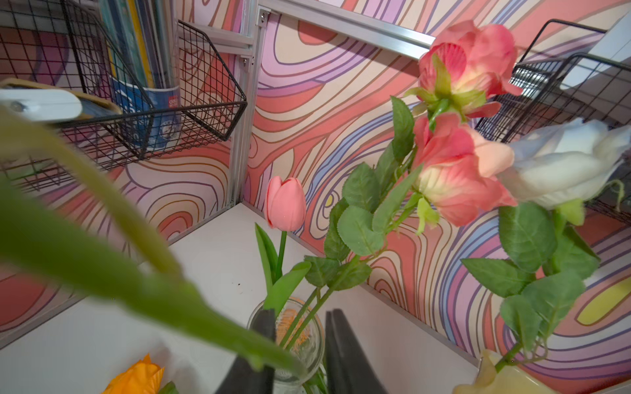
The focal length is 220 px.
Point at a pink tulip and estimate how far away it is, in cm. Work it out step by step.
Position in the image: (285, 205)
Endpoints: (283, 231), (288, 178)
Span in pixels = √((288 − 283)² + (231 − 178)²) = 53 px
Real span ≈ 4.5 cm
Depth = focal length × real span / span in pixels = 220 × 4.5 / 53 = 18.7 cm
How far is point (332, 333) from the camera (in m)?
0.074
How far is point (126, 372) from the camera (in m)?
0.275
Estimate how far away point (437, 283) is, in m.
0.489
